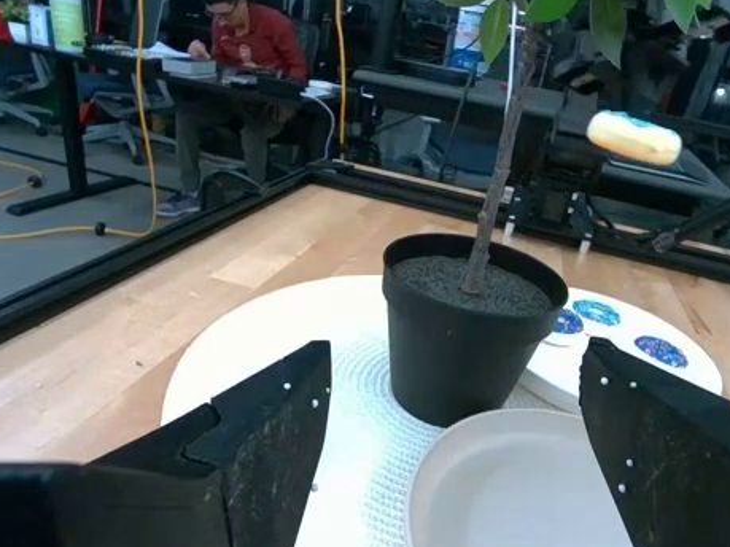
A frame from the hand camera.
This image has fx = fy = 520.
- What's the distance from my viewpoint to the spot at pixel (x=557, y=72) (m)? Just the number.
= 0.531
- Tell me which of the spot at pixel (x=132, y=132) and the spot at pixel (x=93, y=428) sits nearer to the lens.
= spot at pixel (x=93, y=428)
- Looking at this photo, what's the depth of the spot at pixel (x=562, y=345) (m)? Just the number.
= 0.419
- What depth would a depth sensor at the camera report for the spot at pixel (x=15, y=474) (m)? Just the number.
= 0.036
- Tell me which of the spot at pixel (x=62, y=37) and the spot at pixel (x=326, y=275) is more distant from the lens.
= spot at pixel (x=62, y=37)
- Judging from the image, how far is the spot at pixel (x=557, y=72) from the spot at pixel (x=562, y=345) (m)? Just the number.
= 0.300
